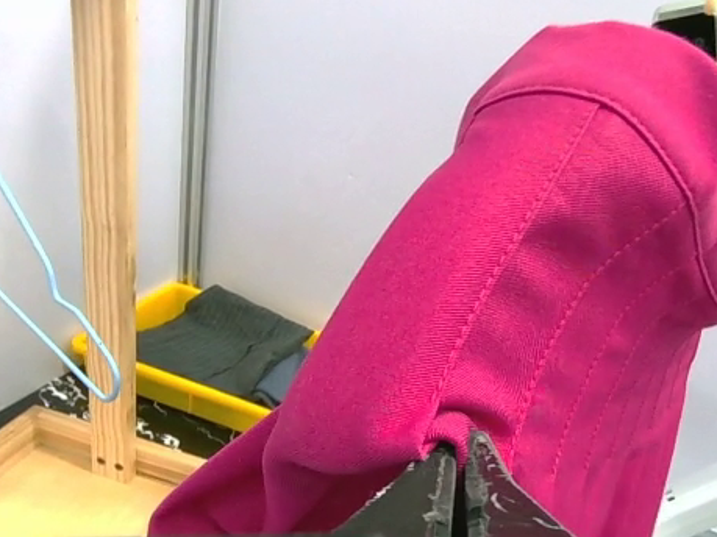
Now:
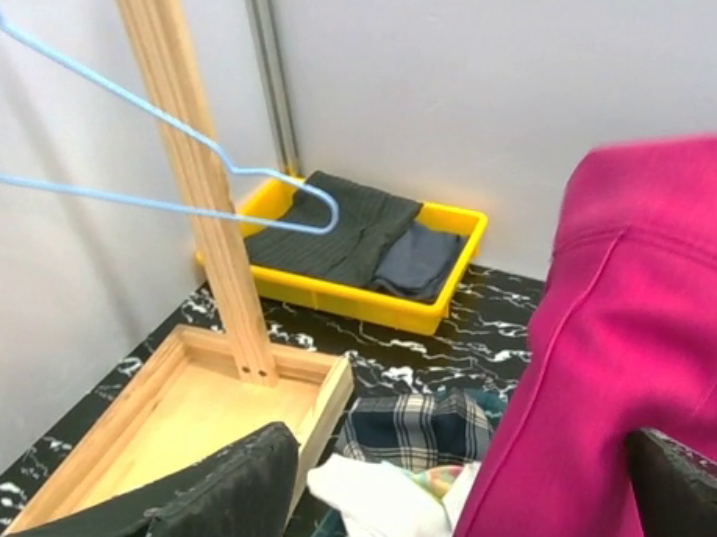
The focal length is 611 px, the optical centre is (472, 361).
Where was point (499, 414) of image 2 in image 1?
hidden
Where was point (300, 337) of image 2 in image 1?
[166, 438]
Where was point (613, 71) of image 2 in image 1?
hidden
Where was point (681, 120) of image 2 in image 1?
hidden
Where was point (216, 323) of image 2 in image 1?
[75, 412]
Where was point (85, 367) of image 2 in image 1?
out of view
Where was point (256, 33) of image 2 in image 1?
[186, 155]
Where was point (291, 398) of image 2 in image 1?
[144, 497]
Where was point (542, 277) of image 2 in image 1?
hidden
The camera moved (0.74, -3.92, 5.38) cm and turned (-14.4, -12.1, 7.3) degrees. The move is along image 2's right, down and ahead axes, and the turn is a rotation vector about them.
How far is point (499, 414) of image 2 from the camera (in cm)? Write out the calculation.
In image 1: hidden, so can't triangulate
Estimated depth ≈ 66.4 cm
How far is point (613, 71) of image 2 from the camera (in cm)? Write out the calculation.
In image 1: hidden, so can't triangulate
Estimated depth ≈ 76.9 cm
